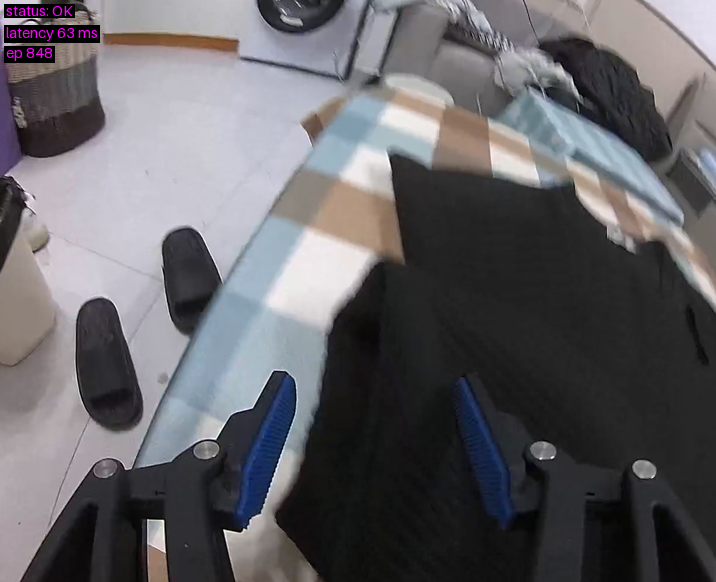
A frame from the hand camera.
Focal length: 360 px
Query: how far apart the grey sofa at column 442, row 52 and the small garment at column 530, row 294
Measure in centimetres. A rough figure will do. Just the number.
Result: 166
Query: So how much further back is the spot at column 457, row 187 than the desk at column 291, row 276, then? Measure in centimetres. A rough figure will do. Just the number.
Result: 8
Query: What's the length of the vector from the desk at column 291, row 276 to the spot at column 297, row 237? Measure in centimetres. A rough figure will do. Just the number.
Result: 4
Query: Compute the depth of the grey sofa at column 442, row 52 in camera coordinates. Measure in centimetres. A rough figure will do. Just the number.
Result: 143
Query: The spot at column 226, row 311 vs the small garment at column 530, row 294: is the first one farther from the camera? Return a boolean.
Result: false
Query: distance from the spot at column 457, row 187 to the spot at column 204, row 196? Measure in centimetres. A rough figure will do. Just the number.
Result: 94
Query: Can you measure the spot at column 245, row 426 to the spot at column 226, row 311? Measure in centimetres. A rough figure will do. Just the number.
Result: 13
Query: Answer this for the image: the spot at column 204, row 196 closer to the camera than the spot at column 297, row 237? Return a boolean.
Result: false
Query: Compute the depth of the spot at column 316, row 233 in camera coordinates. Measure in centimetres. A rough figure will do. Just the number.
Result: 26
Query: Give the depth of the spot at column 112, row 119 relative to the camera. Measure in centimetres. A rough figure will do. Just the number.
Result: 119
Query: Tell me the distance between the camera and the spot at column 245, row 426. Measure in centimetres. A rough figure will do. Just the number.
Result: 9
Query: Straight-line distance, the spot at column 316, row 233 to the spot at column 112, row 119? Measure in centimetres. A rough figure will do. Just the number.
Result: 159
